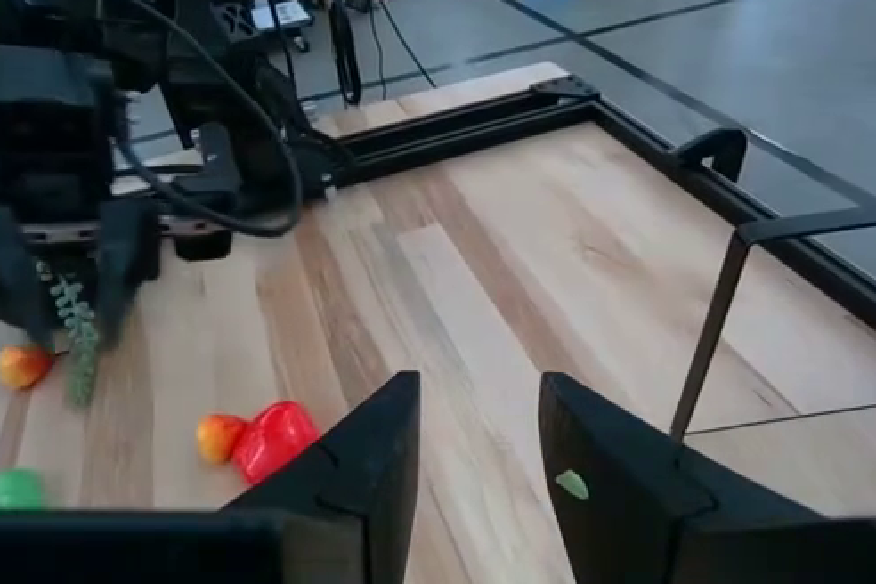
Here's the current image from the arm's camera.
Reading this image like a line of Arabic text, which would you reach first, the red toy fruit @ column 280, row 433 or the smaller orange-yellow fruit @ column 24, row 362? the red toy fruit
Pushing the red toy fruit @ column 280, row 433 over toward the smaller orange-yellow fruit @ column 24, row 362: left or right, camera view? left
